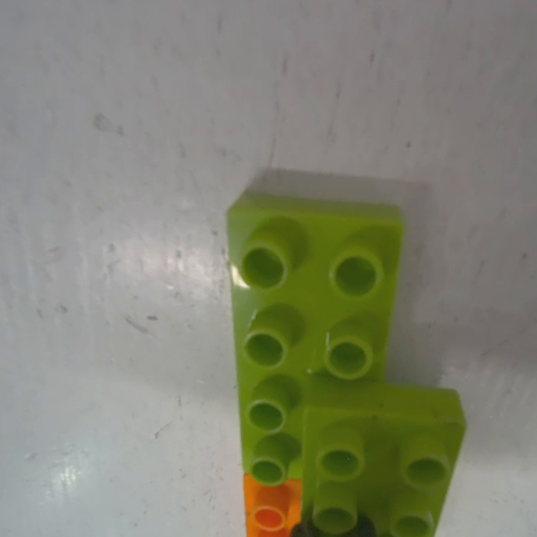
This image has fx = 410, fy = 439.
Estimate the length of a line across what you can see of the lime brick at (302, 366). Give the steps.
Physical size ≈ 6.2 cm
Opposite edges: (292, 478), (317, 201)
Size in the image = √((317 − 292)² + (478 − 201)²) = 278 px
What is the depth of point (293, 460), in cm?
9.6
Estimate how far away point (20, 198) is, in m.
0.08
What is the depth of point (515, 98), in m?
0.07
